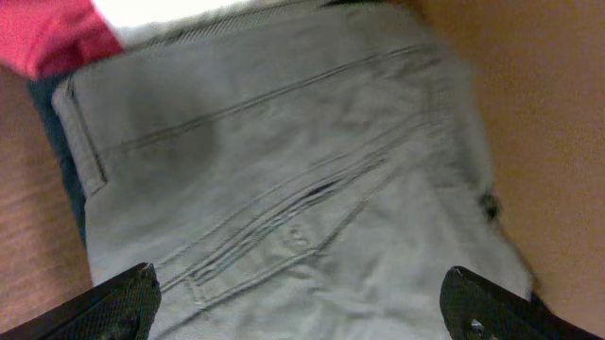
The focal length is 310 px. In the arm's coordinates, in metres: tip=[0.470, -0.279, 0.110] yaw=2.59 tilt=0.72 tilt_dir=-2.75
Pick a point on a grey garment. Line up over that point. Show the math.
Grey garment: pixel (276, 138)
Spot straight below the gripper: (243, 256)
Offset right in the image ≈ 0.015 m
Offset up in the image ≈ 0.059 m
Image right, in the arm's axes = (cos(yaw), sin(yaw)) = (cos(2.59), sin(2.59)) = (-0.852, 0.524)
Image up, in the arm's axes = (-sin(yaw), cos(yaw)) = (-0.524, -0.852)
Move = offset right * image right + offset up * image up = 0.015 * (-0.852, 0.524) + 0.059 * (-0.524, -0.852) = (-0.044, -0.042) m
Target = tip + move = (0.470, -0.279) + (-0.044, -0.042) = (0.426, -0.321) m
Length of the move = sqrt((-0.044)^2 + (-0.042)^2) = 0.061 m
Lined up before the move (within 0.02 m)? 0.061 >= 0.02, so no
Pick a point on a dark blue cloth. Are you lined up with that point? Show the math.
Dark blue cloth: pixel (41, 88)
Spot straight below the gripper: (243, 256)
Offset right in the image ≈ -0.088 m
Offset up in the image ≈ 0.074 m
Image right, in the arm's axes = (cos(yaw), sin(yaw)) = (cos(2.59), sin(2.59)) = (-0.852, 0.524)
Image up, in the arm's axes = (-sin(yaw), cos(yaw)) = (-0.524, -0.852)
Move = offset right * image right + offset up * image up = -0.088 * (-0.852, 0.524) + 0.074 * (-0.524, -0.852) = (0.036, -0.109) m
Target = tip + move = (0.470, -0.279) + (0.036, -0.109) = (0.506, -0.388) m
Length of the move = sqrt(0.036^2 + (-0.109)^2) = 0.115 m
Lined up (within 0.02 m)? 0.115 >= 0.02, so no
